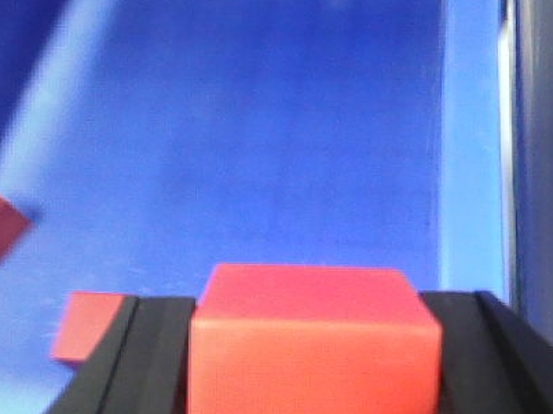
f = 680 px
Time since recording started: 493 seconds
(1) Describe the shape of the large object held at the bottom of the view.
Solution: Block-like, roughly a cube
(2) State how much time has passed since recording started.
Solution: 493 seconds have passed since recording started.
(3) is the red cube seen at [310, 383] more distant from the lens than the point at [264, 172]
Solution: No.
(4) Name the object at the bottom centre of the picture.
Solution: A red block
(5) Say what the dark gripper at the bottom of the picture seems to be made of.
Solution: Black plastic or rubber
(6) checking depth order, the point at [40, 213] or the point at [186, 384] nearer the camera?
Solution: The point at [186, 384].
